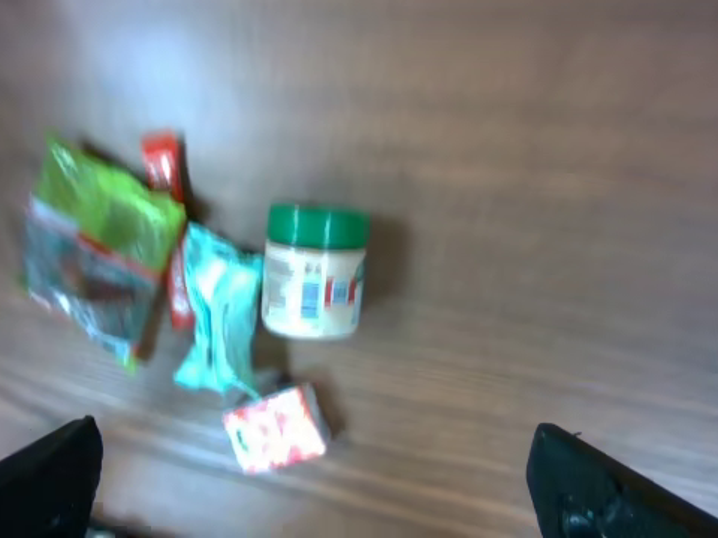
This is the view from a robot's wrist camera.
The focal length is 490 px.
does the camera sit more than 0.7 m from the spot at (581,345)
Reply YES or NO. NO
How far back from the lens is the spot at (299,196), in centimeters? about 35.6 cm
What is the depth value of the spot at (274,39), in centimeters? about 34.1 cm
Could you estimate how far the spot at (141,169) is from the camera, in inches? about 15.0 in
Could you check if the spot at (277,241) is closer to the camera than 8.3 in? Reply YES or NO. NO
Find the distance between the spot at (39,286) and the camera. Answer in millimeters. about 381 mm
